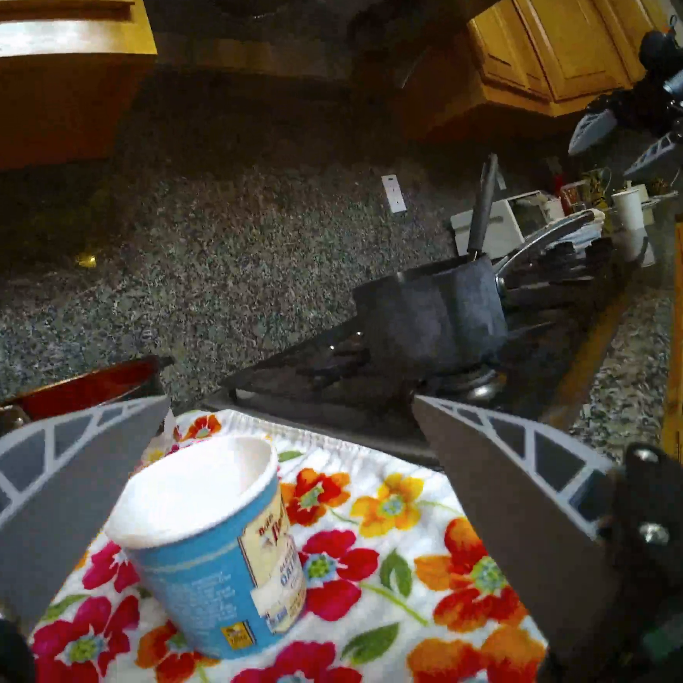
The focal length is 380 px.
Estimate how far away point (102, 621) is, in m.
0.186
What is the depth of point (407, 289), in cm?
34.1
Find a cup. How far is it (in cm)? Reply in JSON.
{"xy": [218, 548], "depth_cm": 14.3}
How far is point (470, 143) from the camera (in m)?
1.425
